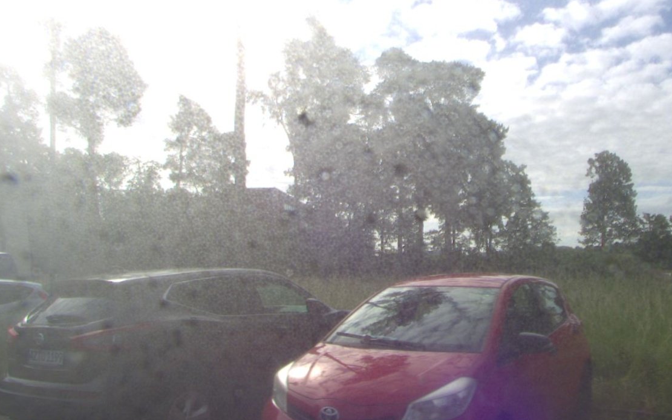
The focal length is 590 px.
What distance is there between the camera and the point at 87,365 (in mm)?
4644

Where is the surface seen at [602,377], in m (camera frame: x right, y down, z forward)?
(3.35, 2.02, 7.12)

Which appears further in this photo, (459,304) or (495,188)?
(495,188)

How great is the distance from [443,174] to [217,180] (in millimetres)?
26941

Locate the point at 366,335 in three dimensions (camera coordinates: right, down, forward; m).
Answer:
(0.25, 0.98, 4.72)

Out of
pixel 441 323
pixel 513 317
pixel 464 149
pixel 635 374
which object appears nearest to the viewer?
pixel 513 317

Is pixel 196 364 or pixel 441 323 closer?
pixel 196 364

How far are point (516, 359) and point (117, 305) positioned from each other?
3125 millimetres

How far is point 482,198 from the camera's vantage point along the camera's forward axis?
48.4m

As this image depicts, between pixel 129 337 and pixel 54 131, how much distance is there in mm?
5903

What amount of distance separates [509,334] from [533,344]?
0.19 m

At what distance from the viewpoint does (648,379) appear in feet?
20.4

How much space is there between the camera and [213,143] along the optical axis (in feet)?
232

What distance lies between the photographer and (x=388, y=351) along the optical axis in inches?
165

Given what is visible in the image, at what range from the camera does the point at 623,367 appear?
720 cm

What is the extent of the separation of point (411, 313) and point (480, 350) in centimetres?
172

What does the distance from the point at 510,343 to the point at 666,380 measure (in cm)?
297

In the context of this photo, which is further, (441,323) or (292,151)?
(292,151)

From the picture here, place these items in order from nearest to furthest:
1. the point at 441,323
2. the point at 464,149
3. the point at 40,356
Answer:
the point at 40,356
the point at 441,323
the point at 464,149

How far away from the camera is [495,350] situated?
3925 millimetres

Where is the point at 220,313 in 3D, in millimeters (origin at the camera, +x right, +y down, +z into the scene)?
(-1145, 994, 5954)

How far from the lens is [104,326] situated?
4725mm

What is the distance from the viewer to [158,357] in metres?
4.76
